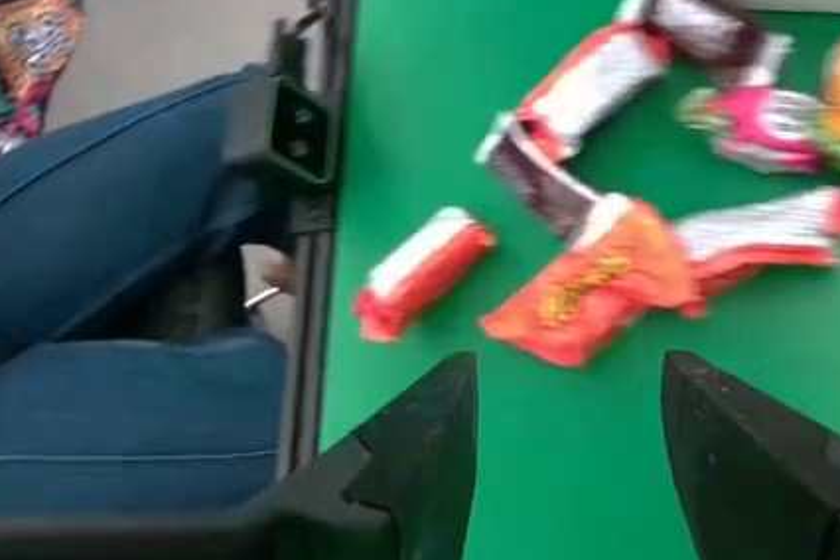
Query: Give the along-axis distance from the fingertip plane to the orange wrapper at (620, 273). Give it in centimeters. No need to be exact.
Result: 13
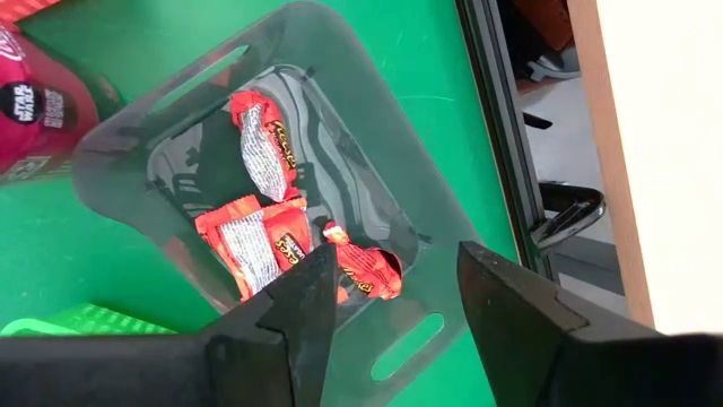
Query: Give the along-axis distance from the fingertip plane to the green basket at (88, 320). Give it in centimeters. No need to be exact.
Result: 6
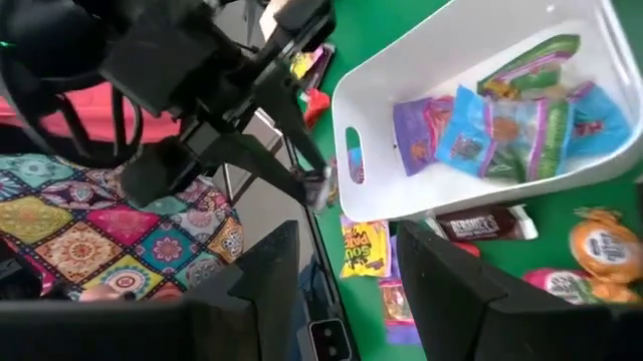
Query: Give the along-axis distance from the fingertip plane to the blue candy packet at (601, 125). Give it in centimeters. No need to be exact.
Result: 10
